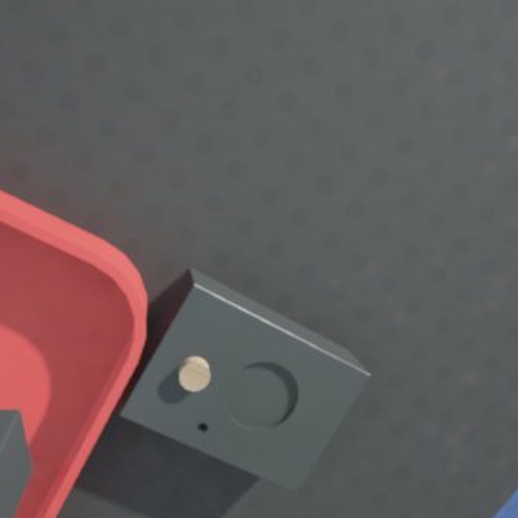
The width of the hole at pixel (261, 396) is 4.2 centimeters.
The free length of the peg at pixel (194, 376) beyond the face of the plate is 0.7 centimeters.
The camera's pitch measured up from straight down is 18°.
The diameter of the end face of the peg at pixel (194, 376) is 1.6 centimeters.
